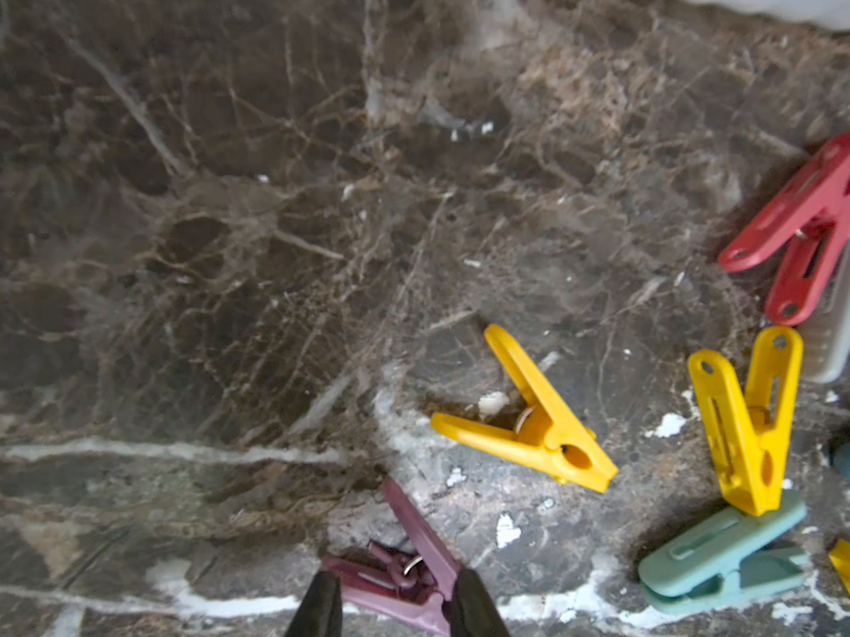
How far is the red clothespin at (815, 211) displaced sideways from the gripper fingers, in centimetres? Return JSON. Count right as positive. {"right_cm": 12.0}
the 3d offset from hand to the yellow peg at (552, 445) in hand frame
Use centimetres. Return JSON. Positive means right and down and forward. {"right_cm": 4.3, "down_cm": -1.6, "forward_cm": 3.0}
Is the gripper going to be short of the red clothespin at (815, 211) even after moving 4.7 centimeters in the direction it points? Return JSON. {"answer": true}
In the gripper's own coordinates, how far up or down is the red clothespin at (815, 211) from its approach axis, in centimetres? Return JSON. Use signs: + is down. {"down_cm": -6.9}
